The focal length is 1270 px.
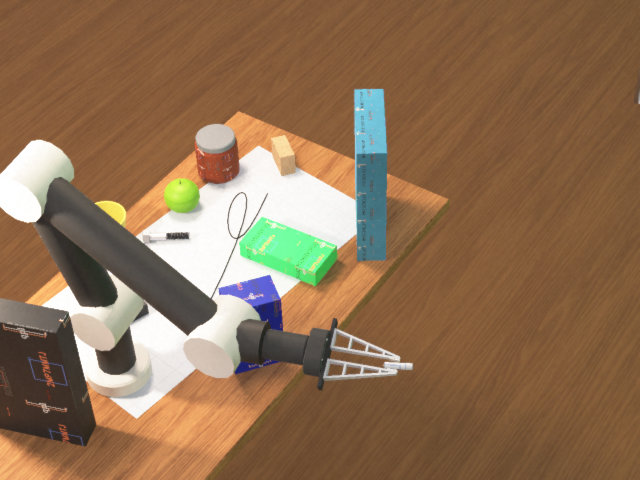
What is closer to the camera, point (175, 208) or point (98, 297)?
point (98, 297)

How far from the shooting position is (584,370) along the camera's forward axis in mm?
3378

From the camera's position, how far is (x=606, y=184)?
3895 mm

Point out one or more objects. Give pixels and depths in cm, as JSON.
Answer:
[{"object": "box", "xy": [370, 174], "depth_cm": 236.1}]

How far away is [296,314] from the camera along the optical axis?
2425 millimetres

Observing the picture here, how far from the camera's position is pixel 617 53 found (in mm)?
4366

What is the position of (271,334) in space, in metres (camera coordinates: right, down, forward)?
(-0.076, 0.149, 2.001)

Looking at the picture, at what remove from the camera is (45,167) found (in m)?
2.020

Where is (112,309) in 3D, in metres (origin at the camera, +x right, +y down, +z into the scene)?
(-0.354, 0.119, 2.174)

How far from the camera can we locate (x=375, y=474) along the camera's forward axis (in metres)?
3.160

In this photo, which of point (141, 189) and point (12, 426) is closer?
point (12, 426)

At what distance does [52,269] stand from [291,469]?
1.003 metres

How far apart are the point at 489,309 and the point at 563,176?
0.614 m

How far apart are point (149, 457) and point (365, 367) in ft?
1.519

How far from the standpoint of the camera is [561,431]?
10.626 ft

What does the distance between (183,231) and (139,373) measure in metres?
0.404

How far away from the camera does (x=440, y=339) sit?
346.9 cm

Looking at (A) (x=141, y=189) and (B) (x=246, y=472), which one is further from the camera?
(A) (x=141, y=189)
